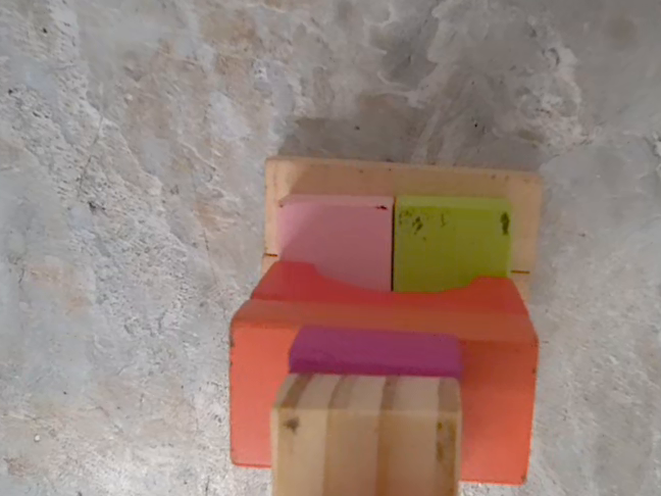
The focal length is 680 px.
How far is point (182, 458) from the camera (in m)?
0.22
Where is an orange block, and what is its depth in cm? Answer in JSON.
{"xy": [475, 313], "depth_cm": 14.6}
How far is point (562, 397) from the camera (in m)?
0.21
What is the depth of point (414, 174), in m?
0.18
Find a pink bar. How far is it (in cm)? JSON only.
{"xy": [326, 351], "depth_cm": 12.0}
